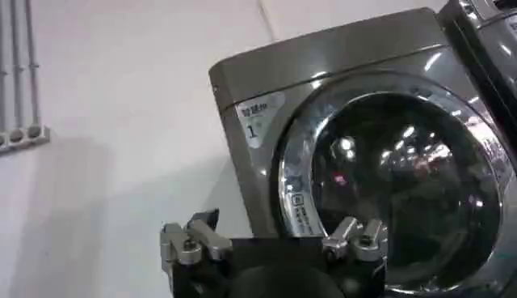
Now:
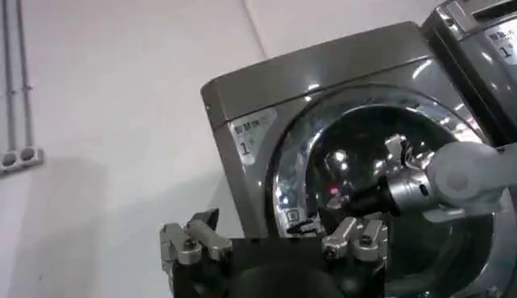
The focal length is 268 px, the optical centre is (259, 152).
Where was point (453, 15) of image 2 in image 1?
[473, 2]
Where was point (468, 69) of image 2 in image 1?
[484, 59]
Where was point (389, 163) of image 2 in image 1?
[396, 153]
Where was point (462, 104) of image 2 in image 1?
[477, 97]
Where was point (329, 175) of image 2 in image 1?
[335, 162]
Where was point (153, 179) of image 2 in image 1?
[158, 161]
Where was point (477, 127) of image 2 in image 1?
[490, 121]
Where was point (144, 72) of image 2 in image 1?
[150, 53]
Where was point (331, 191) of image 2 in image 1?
[336, 179]
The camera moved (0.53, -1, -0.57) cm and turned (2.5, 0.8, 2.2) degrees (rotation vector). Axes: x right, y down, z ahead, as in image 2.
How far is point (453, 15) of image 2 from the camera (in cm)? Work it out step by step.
Match in image 1: (473, 2)
Lens distortion: small
With the camera's turn undone = (473, 2) rotated by (-2.5, -0.8, -2.2) degrees = (457, 11)
Parallax in x = 457 - 453 = 4 px, too small to triangulate
Depth by eye ≈ 78.0 cm
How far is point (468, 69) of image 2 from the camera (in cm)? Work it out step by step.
Match in image 1: (484, 59)
Lens distortion: small
With the camera's turn undone = (484, 59) rotated by (-2.5, -0.8, -2.2) degrees = (471, 65)
Parallax in y = 65 - 69 = -4 px, too small to triangulate
Depth by eye ≈ 76.3 cm
